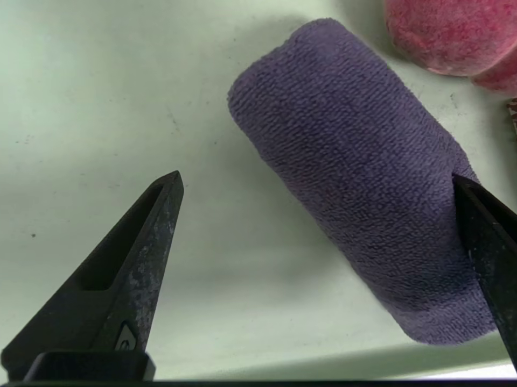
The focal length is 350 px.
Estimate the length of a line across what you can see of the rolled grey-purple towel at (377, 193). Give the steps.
Physical span ≈ 5.0 cm
Edges: (326, 235), (450, 134)
Apparent span = √((450 − 326)² + (235 − 134)²) = 160 px
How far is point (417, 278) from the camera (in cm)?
10.8
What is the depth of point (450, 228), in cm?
10.4
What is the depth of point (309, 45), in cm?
10.1
